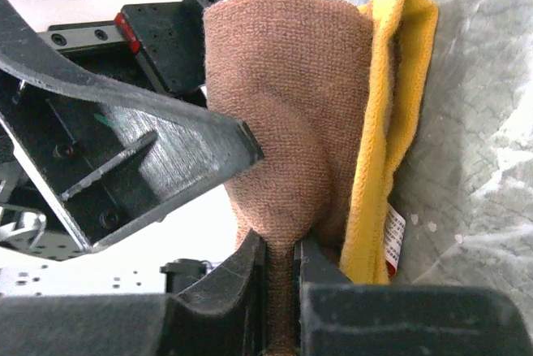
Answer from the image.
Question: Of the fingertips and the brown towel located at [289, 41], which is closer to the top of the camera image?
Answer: The brown towel located at [289, 41] is nearer the top of the camera image than the fingertips.

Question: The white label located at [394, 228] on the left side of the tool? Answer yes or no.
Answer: no

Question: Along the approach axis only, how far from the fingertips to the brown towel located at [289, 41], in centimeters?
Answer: Still 2.8 centimeters.

